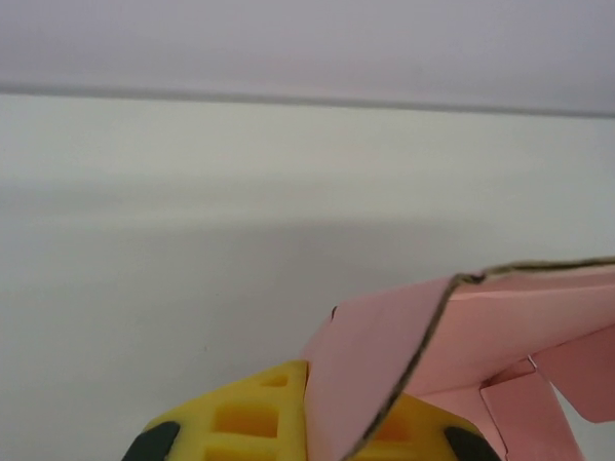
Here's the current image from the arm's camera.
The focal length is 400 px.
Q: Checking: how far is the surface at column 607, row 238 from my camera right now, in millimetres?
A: 386 millimetres
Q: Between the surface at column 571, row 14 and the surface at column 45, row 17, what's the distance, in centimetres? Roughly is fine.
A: 55 centimetres
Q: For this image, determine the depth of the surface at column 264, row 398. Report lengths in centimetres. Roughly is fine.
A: 7 centimetres
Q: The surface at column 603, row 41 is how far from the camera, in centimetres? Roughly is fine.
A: 50 centimetres
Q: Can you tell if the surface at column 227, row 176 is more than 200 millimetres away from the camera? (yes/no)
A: Yes
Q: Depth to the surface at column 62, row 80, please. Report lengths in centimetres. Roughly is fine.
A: 38 centimetres
